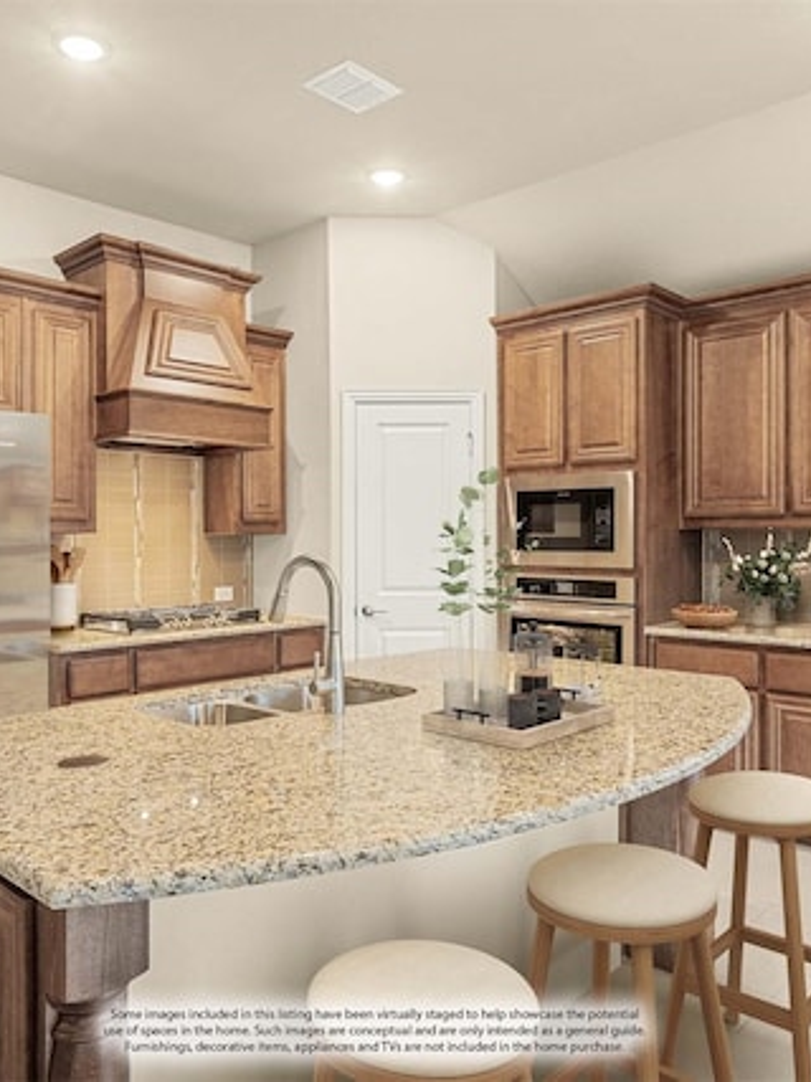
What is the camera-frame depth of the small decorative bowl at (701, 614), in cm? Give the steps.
Edge pixels: (672, 613), (737, 618)
Physical span across the view ≈ 29.8 cm
Span in the image = √((737 − 672)² + (618 − 613)²) = 65 px
Focal length ≈ 900 px
Depth = focal length × physical span ÷ span in the image = 900 × 29.8 ÷ 65 = 412.6 cm
